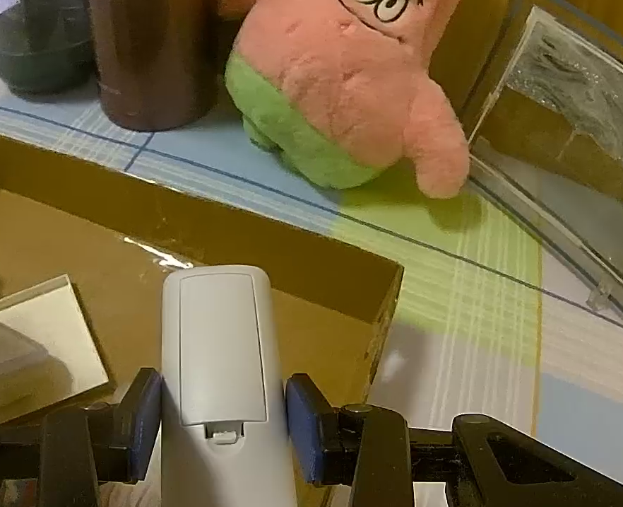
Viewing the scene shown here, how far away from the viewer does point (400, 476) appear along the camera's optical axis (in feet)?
0.240

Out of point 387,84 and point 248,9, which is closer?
point 387,84

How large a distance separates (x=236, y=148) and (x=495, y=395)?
281mm

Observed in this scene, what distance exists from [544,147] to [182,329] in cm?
35.1

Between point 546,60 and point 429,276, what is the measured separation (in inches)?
7.64

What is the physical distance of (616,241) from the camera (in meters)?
0.370

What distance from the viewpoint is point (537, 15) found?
359mm

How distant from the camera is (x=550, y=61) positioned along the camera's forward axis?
0.365m

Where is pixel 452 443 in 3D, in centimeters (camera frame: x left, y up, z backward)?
(-2.6, -3.4, -8.9)

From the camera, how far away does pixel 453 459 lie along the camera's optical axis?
3.44 inches

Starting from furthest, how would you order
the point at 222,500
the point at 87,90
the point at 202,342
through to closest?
the point at 87,90
the point at 202,342
the point at 222,500

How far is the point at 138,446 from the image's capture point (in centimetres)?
9.3

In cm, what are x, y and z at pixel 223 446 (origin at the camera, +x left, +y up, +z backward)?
(2.1, -4.8, -12.5)

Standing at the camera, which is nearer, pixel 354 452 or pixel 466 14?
pixel 354 452

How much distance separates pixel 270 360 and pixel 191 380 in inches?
0.89

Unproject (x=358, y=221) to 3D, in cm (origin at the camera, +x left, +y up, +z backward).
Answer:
(-3.6, 2.4, -40.5)

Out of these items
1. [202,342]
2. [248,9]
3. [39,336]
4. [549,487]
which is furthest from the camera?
[248,9]

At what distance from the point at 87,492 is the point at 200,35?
15.64 inches

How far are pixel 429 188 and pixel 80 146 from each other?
28.8 centimetres

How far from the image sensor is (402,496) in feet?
0.224

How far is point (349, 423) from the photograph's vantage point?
100mm

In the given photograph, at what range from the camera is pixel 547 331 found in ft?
1.199

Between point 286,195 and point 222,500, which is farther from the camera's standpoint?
point 286,195
